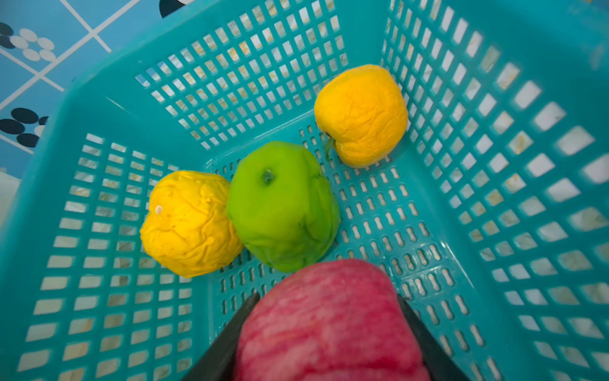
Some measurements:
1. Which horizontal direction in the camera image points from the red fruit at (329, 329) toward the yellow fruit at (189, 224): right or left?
left
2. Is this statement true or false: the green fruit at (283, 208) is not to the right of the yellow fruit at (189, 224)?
false
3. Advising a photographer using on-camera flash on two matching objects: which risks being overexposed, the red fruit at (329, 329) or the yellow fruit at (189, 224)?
the red fruit
